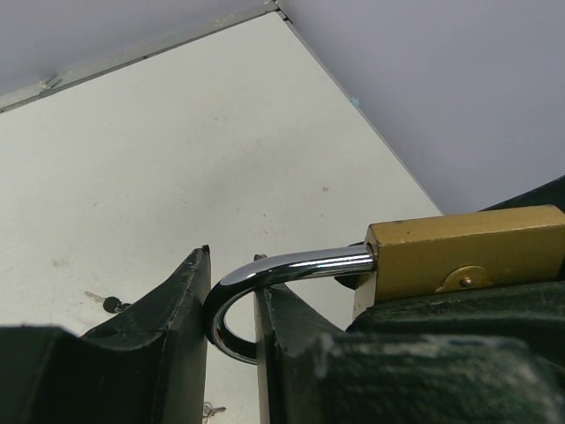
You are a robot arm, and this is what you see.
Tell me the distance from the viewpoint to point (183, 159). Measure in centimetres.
About 63.7 centimetres from the camera.
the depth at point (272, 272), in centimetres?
About 11.4 centimetres from the camera.
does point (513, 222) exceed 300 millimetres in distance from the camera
nope
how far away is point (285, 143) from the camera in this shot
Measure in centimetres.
Estimated at 71.4 centimetres.
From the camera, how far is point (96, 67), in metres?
That's 0.652 metres.
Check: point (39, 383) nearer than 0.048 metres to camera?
yep
